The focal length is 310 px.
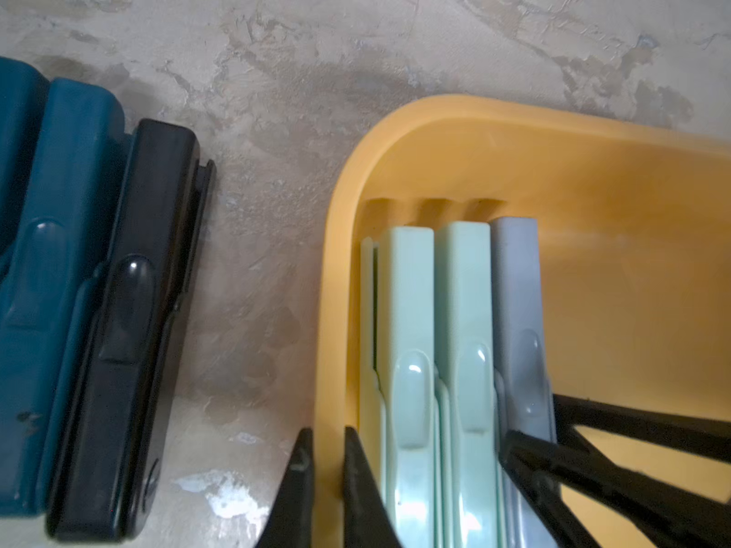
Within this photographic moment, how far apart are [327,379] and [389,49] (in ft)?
0.599

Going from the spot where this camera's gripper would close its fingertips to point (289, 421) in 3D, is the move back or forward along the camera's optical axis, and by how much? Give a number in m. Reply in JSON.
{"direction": "forward", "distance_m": 0.045}

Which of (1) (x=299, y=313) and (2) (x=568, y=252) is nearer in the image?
(1) (x=299, y=313)

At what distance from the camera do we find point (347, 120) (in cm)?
16.7

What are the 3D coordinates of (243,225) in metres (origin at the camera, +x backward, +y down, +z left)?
(-0.144, -0.022, 0.060)

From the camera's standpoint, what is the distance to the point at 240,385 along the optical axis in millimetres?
136

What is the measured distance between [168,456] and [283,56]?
0.626 ft

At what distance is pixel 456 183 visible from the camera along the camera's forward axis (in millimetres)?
146

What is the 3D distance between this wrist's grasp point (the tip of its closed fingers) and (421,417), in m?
0.043

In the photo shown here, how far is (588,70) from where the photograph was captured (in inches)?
8.99

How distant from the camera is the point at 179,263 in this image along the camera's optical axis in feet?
0.367

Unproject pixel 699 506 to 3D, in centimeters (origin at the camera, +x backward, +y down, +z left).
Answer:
(-9.6, 6.0, -9.1)

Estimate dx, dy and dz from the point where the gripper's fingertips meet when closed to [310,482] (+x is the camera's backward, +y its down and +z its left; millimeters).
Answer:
(22, -2, 3)

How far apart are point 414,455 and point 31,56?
23.3cm

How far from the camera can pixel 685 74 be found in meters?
0.260

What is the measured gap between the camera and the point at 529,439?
0.421ft

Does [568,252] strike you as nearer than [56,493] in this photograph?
No

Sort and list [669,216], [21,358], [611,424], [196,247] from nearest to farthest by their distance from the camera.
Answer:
[21,358] < [196,247] < [611,424] < [669,216]

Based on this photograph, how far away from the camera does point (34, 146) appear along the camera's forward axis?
98 millimetres

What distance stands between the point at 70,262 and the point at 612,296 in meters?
0.275

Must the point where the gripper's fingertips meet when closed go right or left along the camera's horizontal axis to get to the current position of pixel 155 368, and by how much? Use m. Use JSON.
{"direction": "left", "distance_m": 0.064}

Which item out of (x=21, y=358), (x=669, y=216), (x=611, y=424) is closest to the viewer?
(x=21, y=358)

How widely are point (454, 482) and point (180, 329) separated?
0.123 m

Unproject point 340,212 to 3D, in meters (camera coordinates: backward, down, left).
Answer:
(-0.088, -0.017, 0.008)

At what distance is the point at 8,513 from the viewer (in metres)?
0.084

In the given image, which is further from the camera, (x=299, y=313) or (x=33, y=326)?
(x=299, y=313)

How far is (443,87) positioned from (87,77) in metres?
0.188
